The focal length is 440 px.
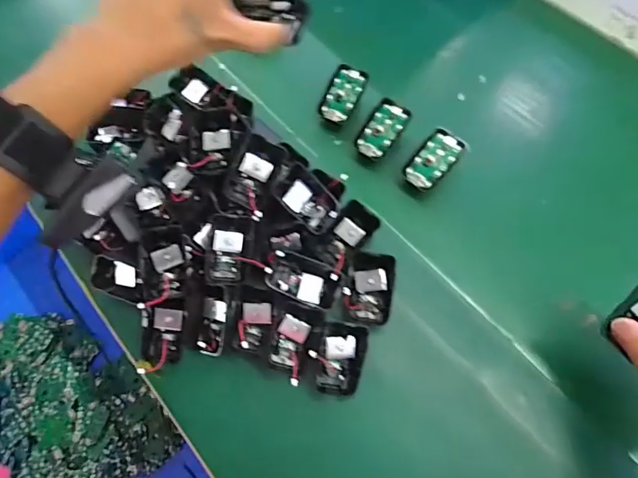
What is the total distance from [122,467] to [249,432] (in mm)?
426

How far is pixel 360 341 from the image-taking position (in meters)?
0.420

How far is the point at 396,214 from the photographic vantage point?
20.87 inches

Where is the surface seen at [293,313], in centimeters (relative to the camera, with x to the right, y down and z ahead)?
(-2.6, 7.4, 43.6)

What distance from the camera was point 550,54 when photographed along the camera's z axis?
2.224 ft

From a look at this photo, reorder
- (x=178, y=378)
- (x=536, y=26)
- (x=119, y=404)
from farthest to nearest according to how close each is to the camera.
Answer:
(x=119, y=404), (x=536, y=26), (x=178, y=378)

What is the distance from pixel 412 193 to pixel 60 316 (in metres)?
0.707

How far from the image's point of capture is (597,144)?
68.8 cm

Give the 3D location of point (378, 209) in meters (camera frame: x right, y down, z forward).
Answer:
(0.068, -0.035, 0.528)

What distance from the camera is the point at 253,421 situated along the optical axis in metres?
0.438

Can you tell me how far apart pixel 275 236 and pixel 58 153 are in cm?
22.4

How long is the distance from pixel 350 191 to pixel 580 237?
446mm

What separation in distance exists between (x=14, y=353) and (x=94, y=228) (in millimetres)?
510

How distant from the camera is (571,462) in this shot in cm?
41.3

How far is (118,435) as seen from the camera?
0.733 metres

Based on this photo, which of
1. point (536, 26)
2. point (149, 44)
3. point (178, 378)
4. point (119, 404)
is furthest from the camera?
point (119, 404)

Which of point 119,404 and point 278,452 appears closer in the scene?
point 278,452

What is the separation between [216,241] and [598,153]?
23.12 inches

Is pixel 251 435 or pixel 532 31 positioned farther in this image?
pixel 532 31

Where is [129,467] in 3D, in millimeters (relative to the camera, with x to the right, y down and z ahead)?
(-320, 384, 716)

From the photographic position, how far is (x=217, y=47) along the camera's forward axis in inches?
11.44

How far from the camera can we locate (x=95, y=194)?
26.0 cm

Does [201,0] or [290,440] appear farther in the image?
[290,440]
